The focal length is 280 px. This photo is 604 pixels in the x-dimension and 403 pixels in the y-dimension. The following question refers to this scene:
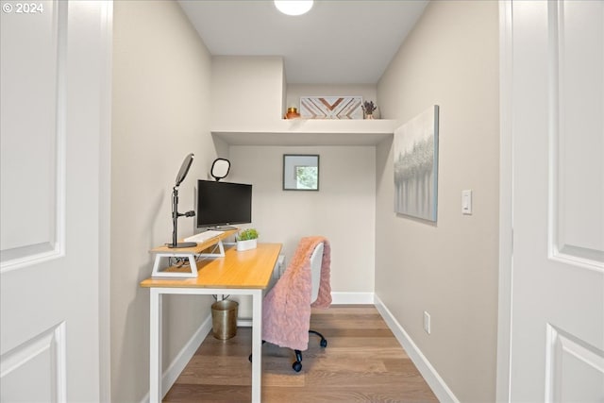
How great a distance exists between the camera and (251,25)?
6.82ft

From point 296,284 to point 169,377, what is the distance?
3.18 feet

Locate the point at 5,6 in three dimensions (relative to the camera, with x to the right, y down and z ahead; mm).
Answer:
(-600, -395, 564)

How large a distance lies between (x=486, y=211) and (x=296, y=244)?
212 cm

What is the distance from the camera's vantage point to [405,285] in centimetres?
225

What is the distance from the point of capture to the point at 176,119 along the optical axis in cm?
183

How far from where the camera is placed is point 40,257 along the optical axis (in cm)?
63

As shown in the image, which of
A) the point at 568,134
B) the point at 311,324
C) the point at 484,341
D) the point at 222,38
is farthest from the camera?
the point at 311,324

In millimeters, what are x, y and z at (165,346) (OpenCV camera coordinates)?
(-845, 900, 1729)

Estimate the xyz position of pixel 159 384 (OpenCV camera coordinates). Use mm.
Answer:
(-729, 940, 1434)

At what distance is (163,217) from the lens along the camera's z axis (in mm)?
1733

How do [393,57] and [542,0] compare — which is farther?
[393,57]

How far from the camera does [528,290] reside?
2.64ft

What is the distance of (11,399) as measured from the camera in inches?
22.9

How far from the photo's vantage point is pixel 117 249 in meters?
1.28

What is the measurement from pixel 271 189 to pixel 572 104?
265cm

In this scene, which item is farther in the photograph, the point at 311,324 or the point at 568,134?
the point at 311,324

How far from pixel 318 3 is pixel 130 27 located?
1159 millimetres

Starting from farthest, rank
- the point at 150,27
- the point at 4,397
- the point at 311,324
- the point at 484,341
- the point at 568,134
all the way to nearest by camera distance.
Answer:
the point at 311,324, the point at 150,27, the point at 484,341, the point at 568,134, the point at 4,397

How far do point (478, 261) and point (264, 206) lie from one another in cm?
221

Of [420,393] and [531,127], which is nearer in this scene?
[531,127]

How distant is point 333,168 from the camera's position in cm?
315

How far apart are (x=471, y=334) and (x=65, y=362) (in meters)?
1.59
